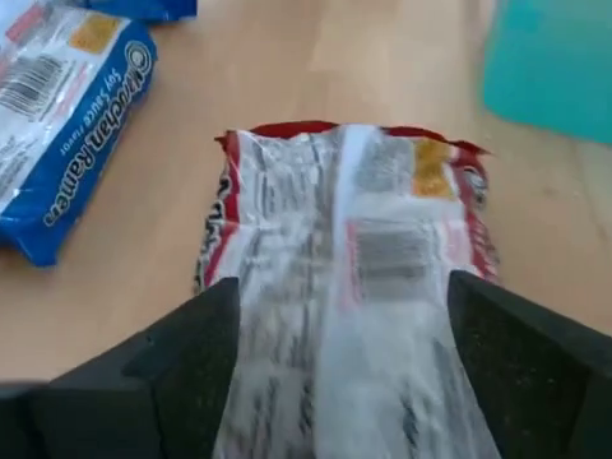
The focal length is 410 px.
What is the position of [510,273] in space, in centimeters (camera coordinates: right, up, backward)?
(8.3, -1.8, -16.8)

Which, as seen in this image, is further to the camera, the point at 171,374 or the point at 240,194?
the point at 240,194

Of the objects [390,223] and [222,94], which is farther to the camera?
[222,94]

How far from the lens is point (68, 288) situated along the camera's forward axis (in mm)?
153

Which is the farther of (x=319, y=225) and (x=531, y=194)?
(x=531, y=194)

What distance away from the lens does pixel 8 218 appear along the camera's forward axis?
0.142 m

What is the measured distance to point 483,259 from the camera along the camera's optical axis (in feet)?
0.438

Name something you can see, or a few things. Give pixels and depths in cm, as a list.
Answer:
- packet (346,281): 13.1 cm

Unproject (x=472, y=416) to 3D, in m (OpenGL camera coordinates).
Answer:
(0.044, -0.049, -0.109)

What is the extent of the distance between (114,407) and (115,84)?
0.178 metres

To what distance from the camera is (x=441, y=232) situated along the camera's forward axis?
138mm

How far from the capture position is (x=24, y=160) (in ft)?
0.502

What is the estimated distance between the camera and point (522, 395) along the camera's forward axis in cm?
7.5

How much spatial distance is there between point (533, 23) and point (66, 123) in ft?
0.662

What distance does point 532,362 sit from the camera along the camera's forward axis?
72 millimetres

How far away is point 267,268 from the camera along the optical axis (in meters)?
0.135

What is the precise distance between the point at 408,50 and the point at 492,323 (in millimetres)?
227
